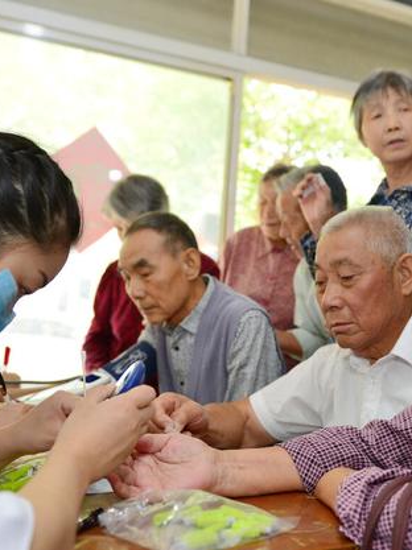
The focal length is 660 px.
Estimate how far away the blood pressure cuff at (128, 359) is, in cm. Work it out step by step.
Edge pixels: (101, 368), (157, 368)
Real span ≈ 22.9 cm
Span in the image = 157 - 101 = 56 px
Depth = focal length · real span / span in the image = 660 · 22.9 / 56 = 269.9 cm
